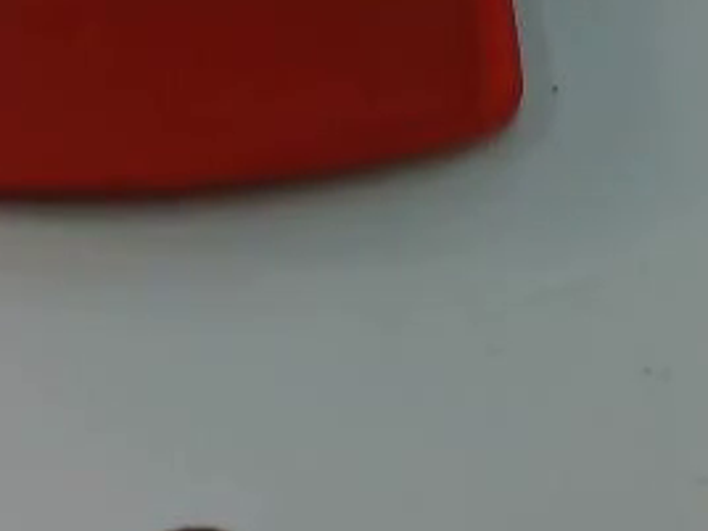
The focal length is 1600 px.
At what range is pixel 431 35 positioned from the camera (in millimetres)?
541

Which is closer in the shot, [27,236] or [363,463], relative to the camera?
[363,463]

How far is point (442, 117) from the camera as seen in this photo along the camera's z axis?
20.02 inches

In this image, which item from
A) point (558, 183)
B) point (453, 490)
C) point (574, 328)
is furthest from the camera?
point (558, 183)

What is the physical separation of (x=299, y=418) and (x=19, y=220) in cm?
11.5

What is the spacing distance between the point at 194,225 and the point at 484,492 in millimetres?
126

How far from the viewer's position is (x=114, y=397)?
457 mm

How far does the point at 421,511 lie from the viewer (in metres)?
0.43

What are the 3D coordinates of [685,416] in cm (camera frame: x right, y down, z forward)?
(9.1, 4.2, 45.0)

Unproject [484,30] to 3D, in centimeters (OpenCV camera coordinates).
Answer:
(4.4, -7.9, 53.7)

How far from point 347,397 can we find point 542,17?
168 mm

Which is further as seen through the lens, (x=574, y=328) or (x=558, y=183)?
(x=558, y=183)

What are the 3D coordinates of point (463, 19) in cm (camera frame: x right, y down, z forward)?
(3.7, -8.4, 54.5)

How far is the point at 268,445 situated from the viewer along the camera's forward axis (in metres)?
0.45

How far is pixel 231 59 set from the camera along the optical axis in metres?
0.54

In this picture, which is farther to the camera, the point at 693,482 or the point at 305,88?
the point at 305,88

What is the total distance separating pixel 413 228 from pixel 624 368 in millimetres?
78

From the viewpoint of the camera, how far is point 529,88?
0.53m

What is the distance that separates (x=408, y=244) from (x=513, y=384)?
0.192 feet

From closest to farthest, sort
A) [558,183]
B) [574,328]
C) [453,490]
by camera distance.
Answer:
[453,490] < [574,328] < [558,183]

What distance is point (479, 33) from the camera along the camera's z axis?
538 millimetres

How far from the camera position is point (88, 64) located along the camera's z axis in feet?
1.75

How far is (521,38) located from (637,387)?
0.14m
